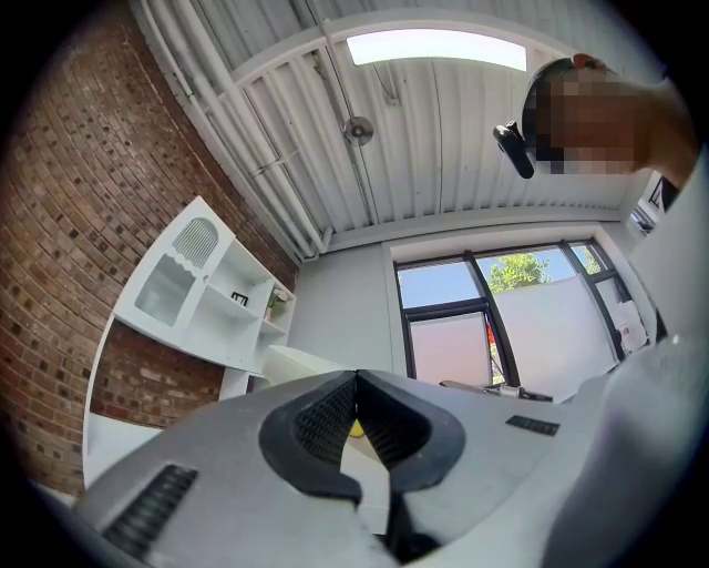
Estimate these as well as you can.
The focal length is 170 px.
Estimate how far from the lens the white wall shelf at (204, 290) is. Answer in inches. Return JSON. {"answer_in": 27.7}
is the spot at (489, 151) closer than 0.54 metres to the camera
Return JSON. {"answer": false}
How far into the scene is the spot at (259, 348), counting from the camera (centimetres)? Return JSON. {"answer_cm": 124.1}
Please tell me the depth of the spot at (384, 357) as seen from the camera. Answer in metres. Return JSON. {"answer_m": 1.328}
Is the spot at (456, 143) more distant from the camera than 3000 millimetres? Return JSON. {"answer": false}
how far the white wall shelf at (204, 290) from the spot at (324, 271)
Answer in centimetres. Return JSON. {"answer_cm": 142.4}
